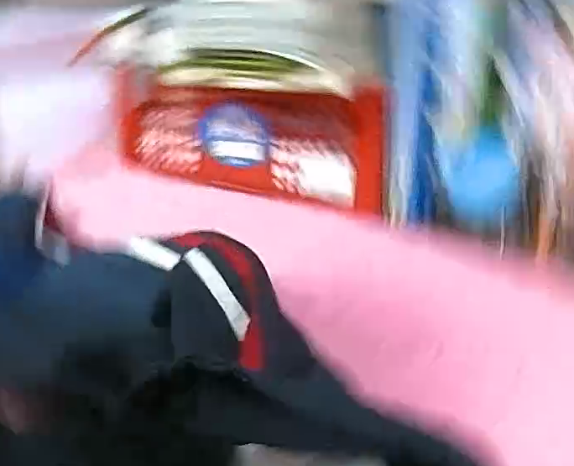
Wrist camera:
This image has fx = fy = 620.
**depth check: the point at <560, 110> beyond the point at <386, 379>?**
Yes.

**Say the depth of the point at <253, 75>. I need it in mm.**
596

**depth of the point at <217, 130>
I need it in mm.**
705

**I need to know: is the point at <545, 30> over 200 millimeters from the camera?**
Yes.

